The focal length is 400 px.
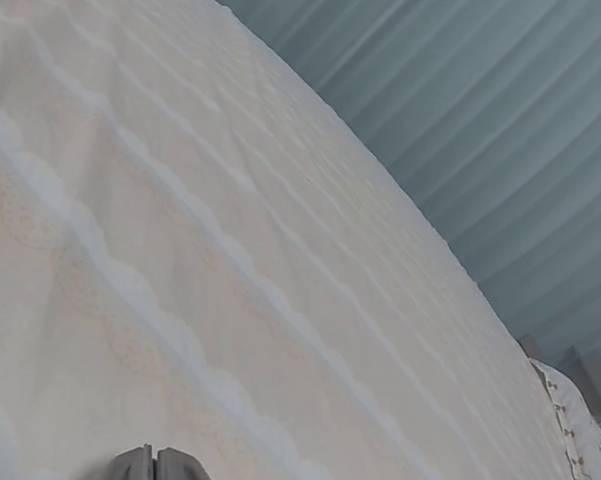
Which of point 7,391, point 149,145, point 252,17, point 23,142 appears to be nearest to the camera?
point 7,391

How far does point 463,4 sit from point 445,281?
3.457ft

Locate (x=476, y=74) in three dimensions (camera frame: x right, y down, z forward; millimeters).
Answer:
(633, -554, 1350)

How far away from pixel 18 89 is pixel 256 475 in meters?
0.191

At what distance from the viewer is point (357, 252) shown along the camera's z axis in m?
0.385

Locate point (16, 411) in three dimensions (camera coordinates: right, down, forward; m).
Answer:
(-0.065, 0.043, 0.073)

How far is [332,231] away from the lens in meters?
0.366

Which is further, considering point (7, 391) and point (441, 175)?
point (441, 175)

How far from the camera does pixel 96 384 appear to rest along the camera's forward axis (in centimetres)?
9.8

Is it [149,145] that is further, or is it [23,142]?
[149,145]

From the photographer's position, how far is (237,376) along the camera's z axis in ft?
0.503

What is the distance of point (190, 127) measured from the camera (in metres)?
0.268

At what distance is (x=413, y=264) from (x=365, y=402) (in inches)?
14.88

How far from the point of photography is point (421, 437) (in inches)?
10.33

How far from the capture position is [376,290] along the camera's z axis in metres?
0.367

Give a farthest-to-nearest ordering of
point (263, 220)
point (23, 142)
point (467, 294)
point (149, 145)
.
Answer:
point (467, 294)
point (263, 220)
point (149, 145)
point (23, 142)

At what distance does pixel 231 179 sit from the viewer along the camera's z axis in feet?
0.861

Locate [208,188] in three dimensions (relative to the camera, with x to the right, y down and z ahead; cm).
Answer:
(-5.3, -3.1, 23.0)

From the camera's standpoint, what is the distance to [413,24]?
4.356 ft

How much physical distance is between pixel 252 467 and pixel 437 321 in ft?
1.342

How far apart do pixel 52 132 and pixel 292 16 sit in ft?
4.742

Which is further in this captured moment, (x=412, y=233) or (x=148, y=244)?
(x=412, y=233)

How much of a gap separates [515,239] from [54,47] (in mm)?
1626
